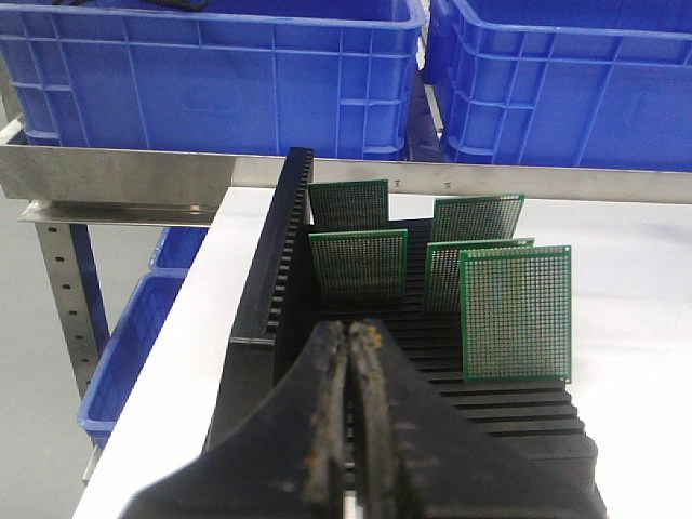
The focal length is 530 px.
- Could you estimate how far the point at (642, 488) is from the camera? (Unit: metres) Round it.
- 0.28 metres.
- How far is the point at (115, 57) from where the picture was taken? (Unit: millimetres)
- 512 millimetres.
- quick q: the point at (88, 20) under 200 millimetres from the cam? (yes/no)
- No.
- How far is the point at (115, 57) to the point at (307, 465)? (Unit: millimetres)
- 536 millimetres.
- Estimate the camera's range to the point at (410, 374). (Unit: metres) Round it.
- 0.09 metres.
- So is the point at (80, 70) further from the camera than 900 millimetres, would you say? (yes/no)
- No.
